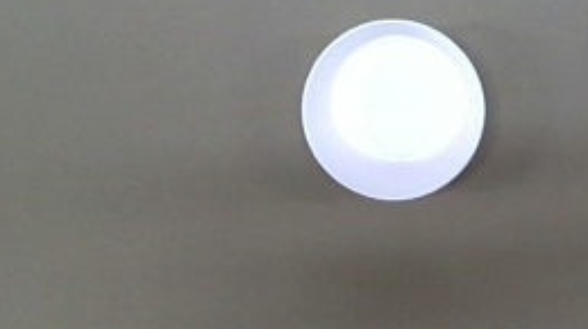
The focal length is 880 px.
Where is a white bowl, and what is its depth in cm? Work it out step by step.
Location: (391, 96)
Edge pixels: (303, 111), (484, 111)
Span in pixels = 484 − 303 = 181 px
True span ≈ 12.4 cm
Distance from the camera = focal length × true span / span in pixels = 880 × 12.4 / 181 = 60.3 cm
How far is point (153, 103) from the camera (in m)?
0.63
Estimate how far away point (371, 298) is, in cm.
62.9
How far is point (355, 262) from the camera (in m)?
0.63
